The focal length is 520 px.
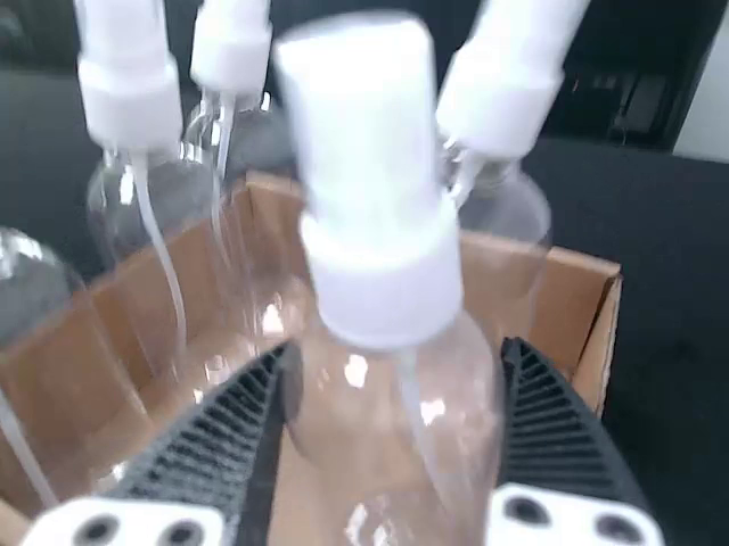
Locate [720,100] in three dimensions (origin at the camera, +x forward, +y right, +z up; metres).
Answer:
(1.443, 1.013, 0.467)

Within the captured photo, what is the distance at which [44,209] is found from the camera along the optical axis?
0.31 meters

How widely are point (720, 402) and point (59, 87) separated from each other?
1.709 feet

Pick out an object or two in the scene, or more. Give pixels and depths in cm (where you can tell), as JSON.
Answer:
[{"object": "bottle", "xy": [387, 398]}, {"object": "box", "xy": [575, 296], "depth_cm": 19.0}]

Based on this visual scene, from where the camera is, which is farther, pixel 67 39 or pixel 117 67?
pixel 67 39

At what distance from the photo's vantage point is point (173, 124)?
12.7 centimetres

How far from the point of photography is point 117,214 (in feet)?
0.44

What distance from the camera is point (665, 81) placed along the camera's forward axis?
1.49 meters

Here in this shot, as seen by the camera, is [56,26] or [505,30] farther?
[56,26]

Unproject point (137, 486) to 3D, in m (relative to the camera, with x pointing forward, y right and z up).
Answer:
(0.084, -0.036, -0.036)

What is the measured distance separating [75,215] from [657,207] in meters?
0.32

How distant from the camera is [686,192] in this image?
0.28m

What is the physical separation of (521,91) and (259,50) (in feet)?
0.28

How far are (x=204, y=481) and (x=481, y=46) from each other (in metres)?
0.10

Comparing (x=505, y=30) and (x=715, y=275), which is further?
(x=715, y=275)

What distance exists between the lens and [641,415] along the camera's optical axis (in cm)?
18.2

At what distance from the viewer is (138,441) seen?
18.3 centimetres

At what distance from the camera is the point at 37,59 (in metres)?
1.86
